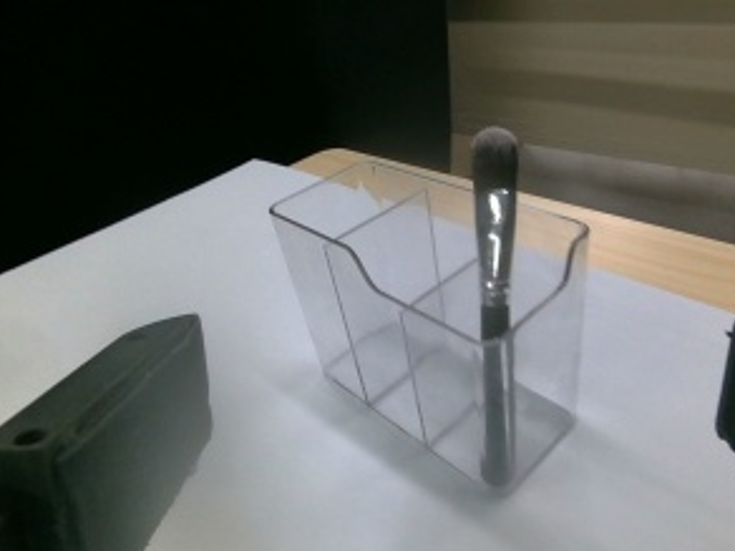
Input: To pick up the holder at pixel x=376, y=227, how wide is it across?
Output: It's about 5.2 inches across.
Input: What depth does the camera see the holder at pixel x=376, y=227 at?
Output: Maybe 9.2 inches.
